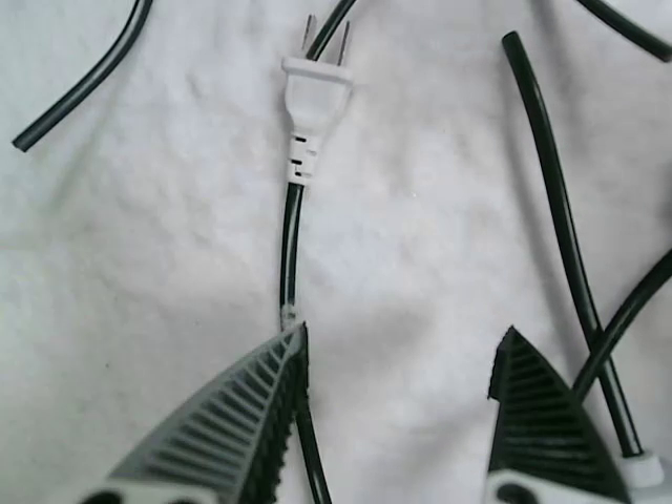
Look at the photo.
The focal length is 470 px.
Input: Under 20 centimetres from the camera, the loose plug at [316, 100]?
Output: yes
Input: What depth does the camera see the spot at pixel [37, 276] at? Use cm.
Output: 17.4
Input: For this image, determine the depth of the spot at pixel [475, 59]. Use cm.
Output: 14.7
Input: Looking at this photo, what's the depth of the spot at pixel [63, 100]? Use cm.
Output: 15.4
